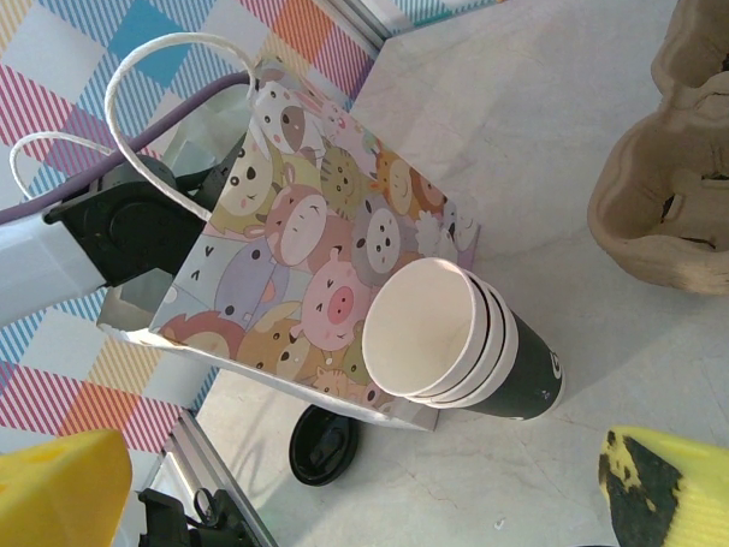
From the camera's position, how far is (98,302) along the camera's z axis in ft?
2.229

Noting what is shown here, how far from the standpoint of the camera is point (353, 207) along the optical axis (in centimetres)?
35.8

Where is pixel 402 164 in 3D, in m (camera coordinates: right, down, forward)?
(0.032, -0.094, 0.406)

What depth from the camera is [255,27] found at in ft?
2.408

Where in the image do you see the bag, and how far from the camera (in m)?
(319, 262), 0.332 m

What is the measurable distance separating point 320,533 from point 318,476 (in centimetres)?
5.5

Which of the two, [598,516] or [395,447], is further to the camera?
[395,447]

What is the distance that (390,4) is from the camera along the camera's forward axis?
769mm

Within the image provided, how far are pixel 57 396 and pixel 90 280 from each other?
50.7 centimetres

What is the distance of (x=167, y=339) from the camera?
26.3 cm

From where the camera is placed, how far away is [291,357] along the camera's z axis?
32.3 centimetres

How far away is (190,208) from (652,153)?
0.966ft

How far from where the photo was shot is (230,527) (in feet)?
1.791

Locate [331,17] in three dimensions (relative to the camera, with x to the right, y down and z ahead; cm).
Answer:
(-5.7, -43.8, 80.4)

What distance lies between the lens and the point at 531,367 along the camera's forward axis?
308mm

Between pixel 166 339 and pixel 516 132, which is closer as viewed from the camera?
pixel 166 339

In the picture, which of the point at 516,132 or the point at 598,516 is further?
the point at 516,132

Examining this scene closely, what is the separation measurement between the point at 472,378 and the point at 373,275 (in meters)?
0.129
